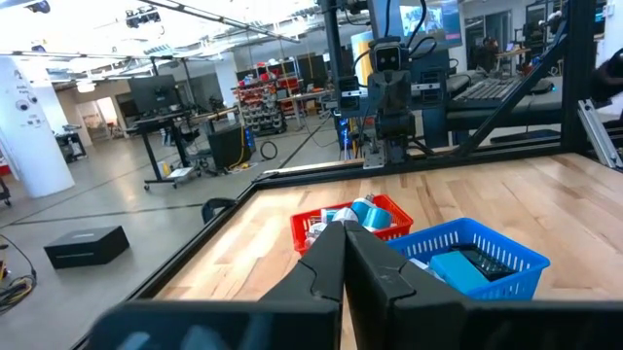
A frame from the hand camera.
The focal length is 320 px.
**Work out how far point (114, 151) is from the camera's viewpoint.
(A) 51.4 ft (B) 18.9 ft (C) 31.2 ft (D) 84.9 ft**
B

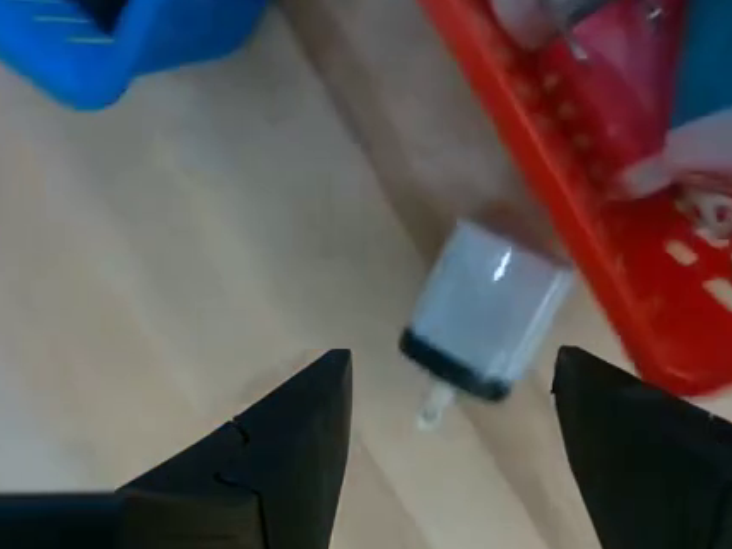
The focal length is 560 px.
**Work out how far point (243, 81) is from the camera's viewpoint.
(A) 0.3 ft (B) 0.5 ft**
B

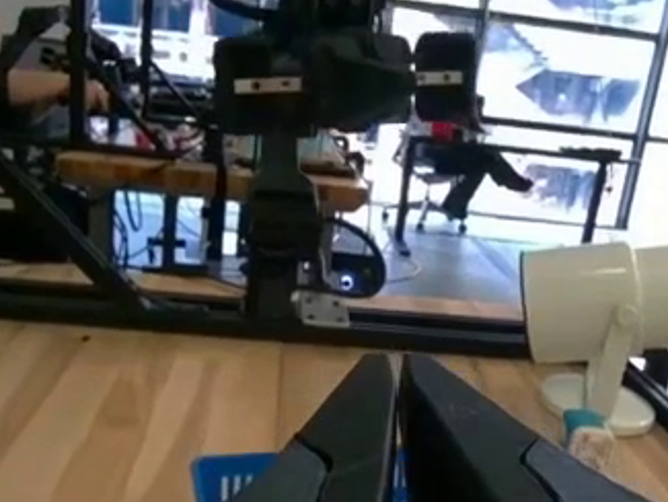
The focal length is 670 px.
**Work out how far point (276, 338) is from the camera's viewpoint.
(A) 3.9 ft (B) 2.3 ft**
B

